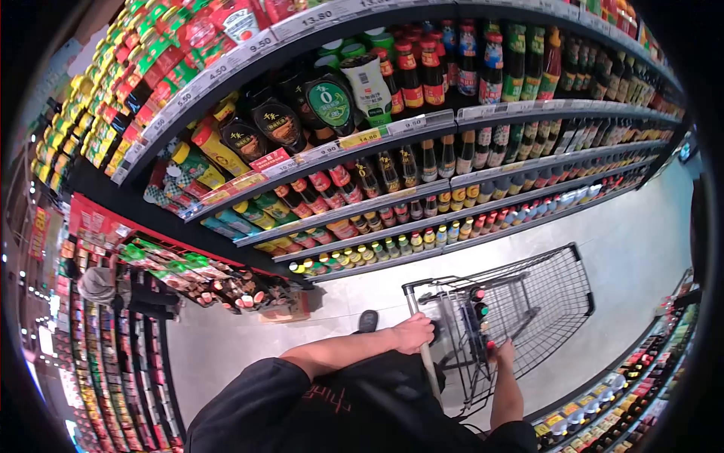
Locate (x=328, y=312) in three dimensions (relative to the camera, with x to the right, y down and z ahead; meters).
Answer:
(-0.204, 0.575, 1.561)

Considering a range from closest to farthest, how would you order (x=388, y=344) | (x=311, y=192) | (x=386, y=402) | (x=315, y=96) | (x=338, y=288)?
(x=386, y=402), (x=315, y=96), (x=388, y=344), (x=311, y=192), (x=338, y=288)

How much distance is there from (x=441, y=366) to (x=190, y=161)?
1536 millimetres

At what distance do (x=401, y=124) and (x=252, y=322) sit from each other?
1.979 metres

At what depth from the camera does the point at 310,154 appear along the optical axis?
1.704 feet

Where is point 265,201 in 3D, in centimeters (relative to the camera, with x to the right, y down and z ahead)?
(-30.3, -9.6, 71.4)

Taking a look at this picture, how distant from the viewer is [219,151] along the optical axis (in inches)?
18.26

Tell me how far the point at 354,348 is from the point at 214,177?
54.8 cm

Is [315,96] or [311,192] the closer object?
[315,96]

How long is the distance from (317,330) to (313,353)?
4.180ft

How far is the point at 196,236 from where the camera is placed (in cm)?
82.9

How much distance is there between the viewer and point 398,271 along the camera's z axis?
1.597 m

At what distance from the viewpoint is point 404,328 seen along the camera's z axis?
20.55 inches

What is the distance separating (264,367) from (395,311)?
1.289 meters

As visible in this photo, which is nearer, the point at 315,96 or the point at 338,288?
the point at 315,96

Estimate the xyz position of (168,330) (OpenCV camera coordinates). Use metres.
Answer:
(-2.416, 1.273, 2.003)

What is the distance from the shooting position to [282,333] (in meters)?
1.633

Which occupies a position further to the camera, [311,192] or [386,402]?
[311,192]

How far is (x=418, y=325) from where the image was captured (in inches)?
21.26

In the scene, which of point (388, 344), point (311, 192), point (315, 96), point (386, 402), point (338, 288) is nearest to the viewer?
point (386, 402)

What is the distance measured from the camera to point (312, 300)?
164.1cm

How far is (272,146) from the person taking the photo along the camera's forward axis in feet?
1.605

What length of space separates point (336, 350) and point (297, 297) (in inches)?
45.62
